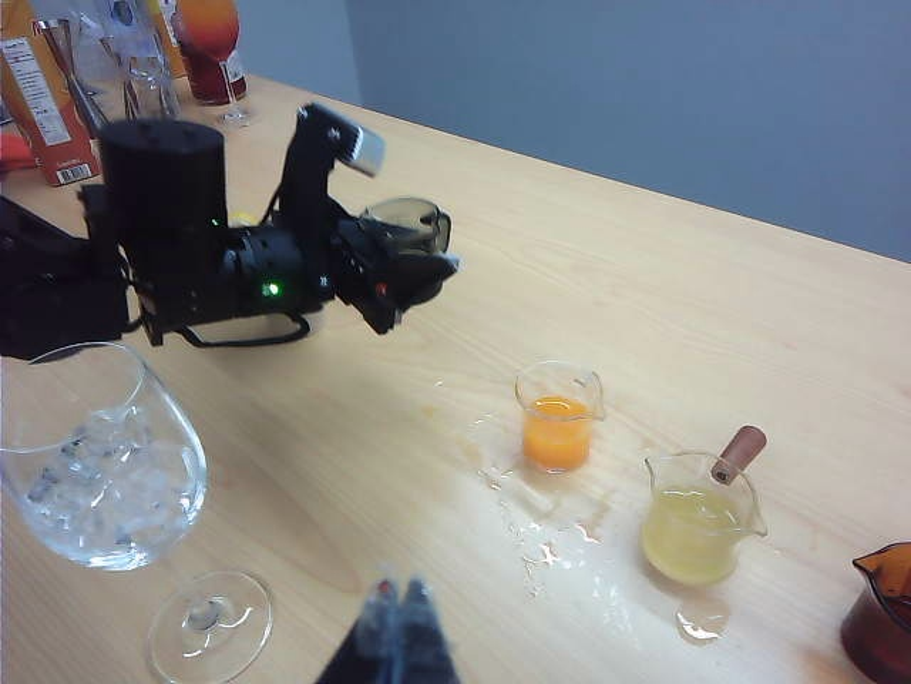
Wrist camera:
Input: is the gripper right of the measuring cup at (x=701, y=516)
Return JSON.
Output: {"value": false}
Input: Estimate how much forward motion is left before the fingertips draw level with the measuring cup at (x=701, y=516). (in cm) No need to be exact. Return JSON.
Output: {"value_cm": 24}
